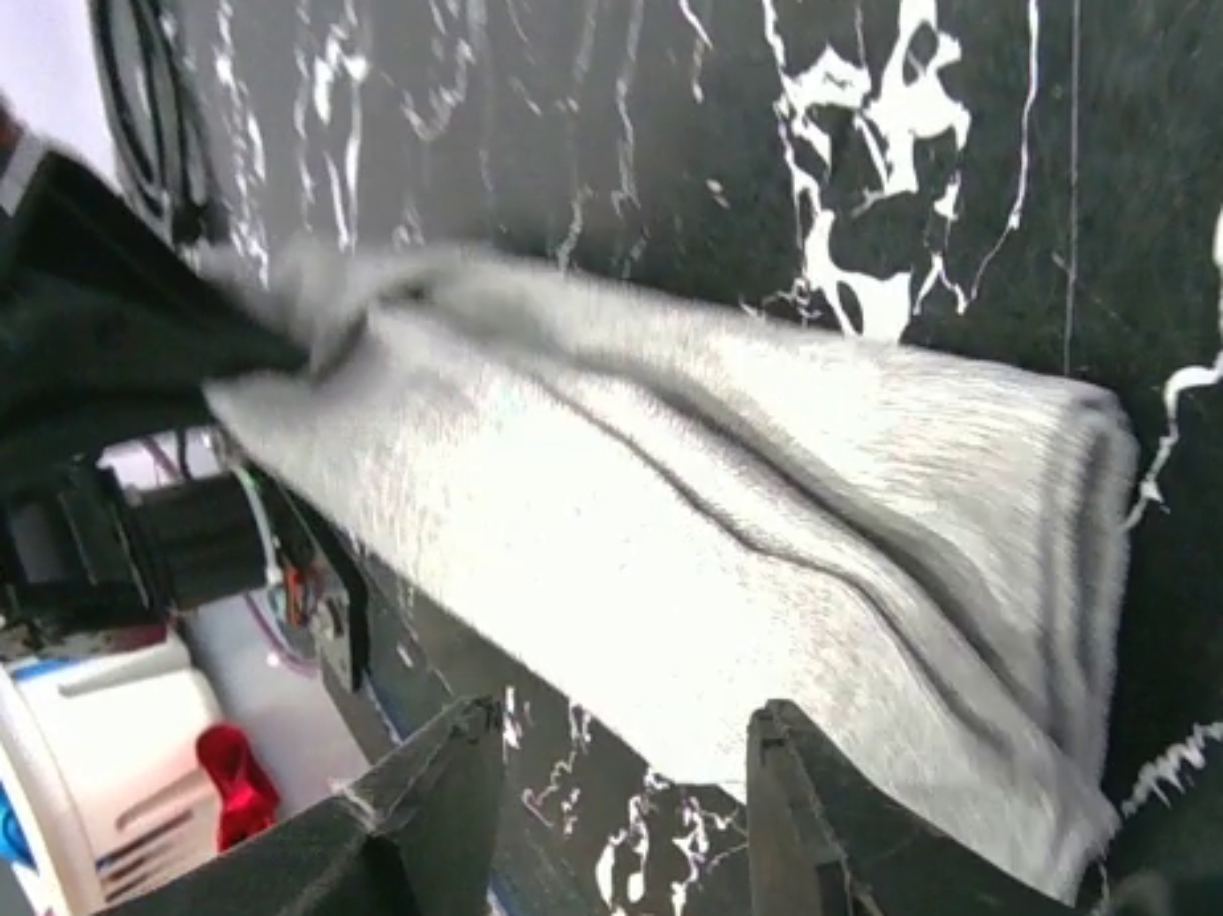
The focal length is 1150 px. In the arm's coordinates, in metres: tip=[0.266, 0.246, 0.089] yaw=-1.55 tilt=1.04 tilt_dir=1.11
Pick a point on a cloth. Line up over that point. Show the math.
Cloth: pixel (739, 509)
Where the gripper would land: (977, 590)
Offset right in the image ~ -0.047 m
Offset up in the image ~ 0.000 m
Image right, in the arm's axes = (cos(yaw), sin(yaw)) = (cos(-1.55), sin(-1.55)) = (0.021, -1.000)
Image up, in the arm's axes = (-sin(yaw), cos(yaw)) = (1.000, 0.021)
Move = offset right * image right + offset up * image up = -0.047 * (0.021, -1.000) + 0.000 * (1.000, 0.021) = (-0.001, 0.047) m
Goal = tip + move = (0.266, 0.246) + (-0.001, 0.047) = (0.265, 0.293) m
Length of the move = sqrt((-0.001)**2 + 0.047**2) = 0.047 m
Already lined up (within 0.02 m)? 0.047 >= 0.02, so no
